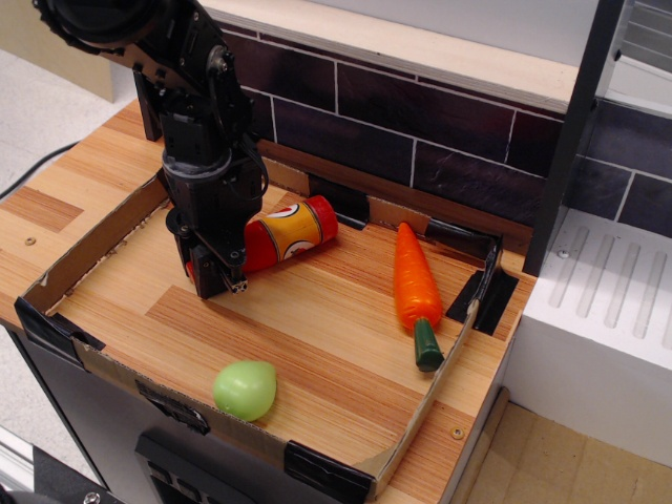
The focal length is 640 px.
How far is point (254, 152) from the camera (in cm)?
37.8
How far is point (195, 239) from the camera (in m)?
0.435
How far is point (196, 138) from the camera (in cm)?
34.3
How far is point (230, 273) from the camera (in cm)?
38.9
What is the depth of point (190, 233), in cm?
42.4
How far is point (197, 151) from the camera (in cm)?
35.0
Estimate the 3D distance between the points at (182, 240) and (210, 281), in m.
0.033
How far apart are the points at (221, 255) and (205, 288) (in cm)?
4.7
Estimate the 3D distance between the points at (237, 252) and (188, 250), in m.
0.071
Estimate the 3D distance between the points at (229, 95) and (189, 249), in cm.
13.2
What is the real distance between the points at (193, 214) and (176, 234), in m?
0.047
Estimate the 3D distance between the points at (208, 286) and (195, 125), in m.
0.115
